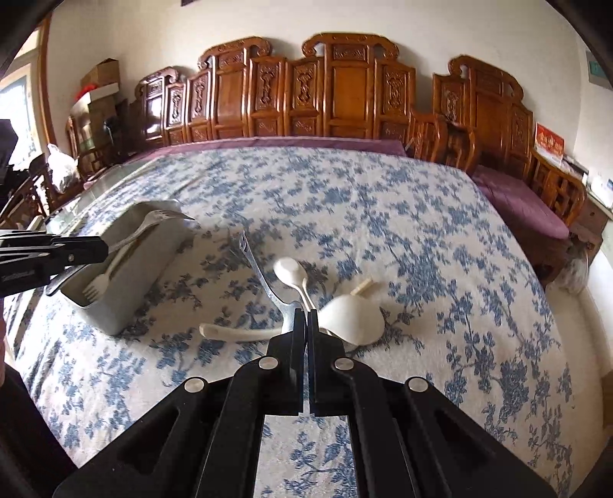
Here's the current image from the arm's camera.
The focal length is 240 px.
deeper of the bin seen at <127, 303> and the blue floral tablecloth seen at <422, 238>: the blue floral tablecloth
deeper of the carved wooden bench seen at <345, 96> and the spot at pixel <208, 406>: the carved wooden bench seen at <345, 96>
deeper of the spot at pixel <281, 277> and the large white ladle seen at <353, 314>: the spot at pixel <281, 277>
deeper of the spot at pixel <485, 172> and the metal spoon seen at <255, 261>: the spot at pixel <485, 172>
deeper of the spot at pixel <149, 134> and the small white spoon seen at <291, 270>: the spot at pixel <149, 134>
deeper of the spot at pixel <205, 214> and the spot at pixel <312, 246>: the spot at pixel <205, 214>
the spot at pixel <142, 136> z distance from camera: 138 centimeters
